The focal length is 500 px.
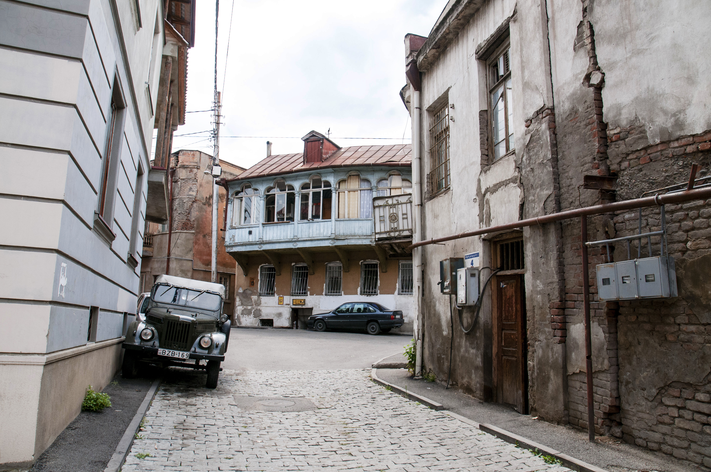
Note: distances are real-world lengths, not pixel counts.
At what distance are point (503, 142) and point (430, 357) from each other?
4.53 metres

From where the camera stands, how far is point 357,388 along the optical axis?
966 cm

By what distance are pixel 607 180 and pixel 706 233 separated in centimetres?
124

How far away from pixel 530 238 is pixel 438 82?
4.98 m

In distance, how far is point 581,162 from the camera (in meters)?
6.08

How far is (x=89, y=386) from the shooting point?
6.41 m

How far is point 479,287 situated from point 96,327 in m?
5.85

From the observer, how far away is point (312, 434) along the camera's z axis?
6208 mm

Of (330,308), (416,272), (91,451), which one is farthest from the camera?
(330,308)

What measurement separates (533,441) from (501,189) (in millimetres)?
3787

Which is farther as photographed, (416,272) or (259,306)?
(259,306)

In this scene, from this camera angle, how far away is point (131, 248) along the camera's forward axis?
10.1 metres

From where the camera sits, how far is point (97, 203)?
20.7ft

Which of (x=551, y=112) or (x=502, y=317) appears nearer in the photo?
(x=551, y=112)

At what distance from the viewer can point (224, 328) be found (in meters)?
11.2

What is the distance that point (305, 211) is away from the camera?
25.5 m

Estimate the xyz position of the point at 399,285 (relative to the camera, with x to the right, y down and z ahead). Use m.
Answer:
(2.14, 2.43, 24.07)

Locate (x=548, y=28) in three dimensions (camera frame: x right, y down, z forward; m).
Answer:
(2.62, -2.83, 6.74)

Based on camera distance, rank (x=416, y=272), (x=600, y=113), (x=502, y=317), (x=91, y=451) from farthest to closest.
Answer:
(x=416, y=272) → (x=502, y=317) → (x=600, y=113) → (x=91, y=451)

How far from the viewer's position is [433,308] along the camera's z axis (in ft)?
33.3

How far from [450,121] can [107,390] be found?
7.70 m

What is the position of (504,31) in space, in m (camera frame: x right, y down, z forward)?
(2.41, -3.32, 8.04)

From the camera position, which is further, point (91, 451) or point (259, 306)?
point (259, 306)
